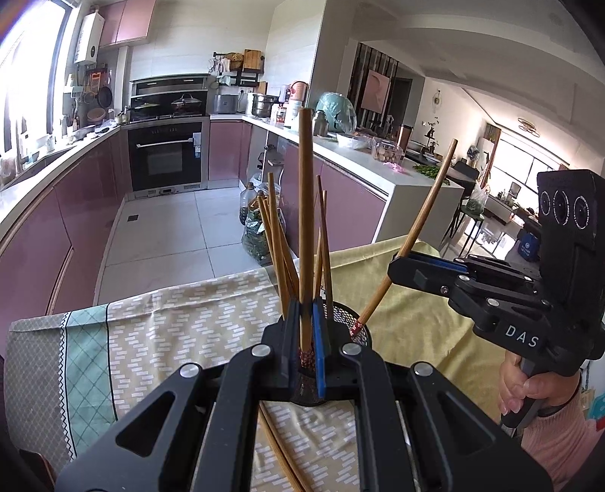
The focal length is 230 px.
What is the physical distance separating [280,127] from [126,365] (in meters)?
1.504

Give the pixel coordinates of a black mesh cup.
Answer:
[361, 332]

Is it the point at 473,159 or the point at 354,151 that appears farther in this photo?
the point at 473,159

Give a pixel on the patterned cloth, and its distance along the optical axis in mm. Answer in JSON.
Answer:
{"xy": [170, 321], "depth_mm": 267}

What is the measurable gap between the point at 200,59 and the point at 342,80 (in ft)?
6.440

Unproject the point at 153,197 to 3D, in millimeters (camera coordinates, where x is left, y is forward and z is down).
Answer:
(1534, 1980, -483)

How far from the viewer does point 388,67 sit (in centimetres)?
284.8

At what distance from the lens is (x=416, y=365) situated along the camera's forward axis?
67 mm

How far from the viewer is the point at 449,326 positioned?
34.0 centimetres

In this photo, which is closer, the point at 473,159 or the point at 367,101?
the point at 367,101

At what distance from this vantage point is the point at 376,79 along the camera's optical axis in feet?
9.377

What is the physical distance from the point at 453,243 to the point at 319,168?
2631mm

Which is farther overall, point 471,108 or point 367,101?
point 471,108

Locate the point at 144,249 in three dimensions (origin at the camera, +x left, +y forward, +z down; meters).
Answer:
(1.142, 1.382, 0.031)

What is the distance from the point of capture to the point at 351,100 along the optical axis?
9.761 ft

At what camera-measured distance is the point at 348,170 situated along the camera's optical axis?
0.877 metres

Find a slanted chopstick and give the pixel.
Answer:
(423, 214)

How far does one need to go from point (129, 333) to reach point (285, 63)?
7.781 ft

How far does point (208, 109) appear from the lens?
2.015 m

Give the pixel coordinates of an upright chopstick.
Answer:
(305, 196)

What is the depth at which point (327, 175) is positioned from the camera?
1001mm
